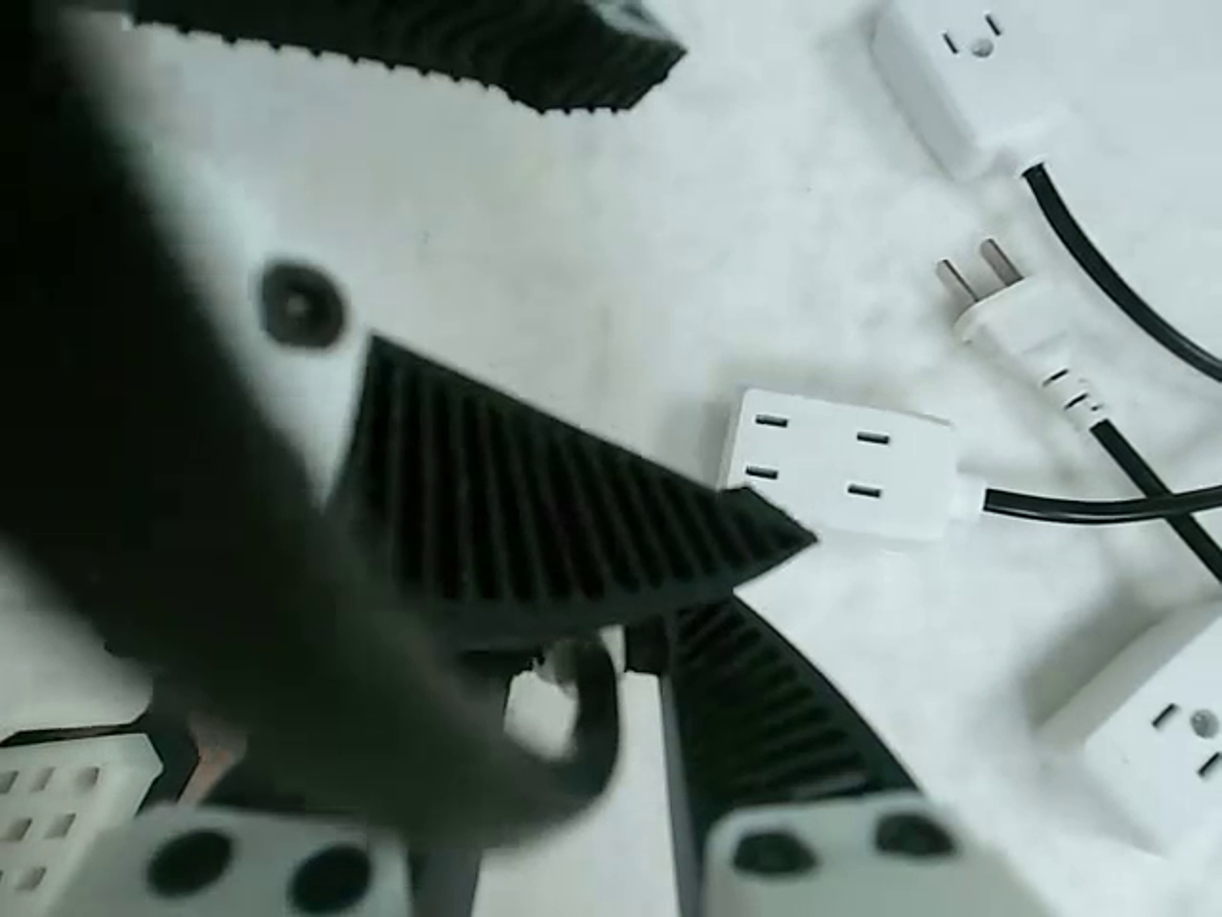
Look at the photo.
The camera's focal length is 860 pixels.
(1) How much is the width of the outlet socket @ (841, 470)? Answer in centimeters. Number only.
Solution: 2.8
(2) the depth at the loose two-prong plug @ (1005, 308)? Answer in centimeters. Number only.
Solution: 20.5
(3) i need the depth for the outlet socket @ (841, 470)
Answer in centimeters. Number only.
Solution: 18.3
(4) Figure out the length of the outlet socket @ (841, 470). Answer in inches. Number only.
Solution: 1.9
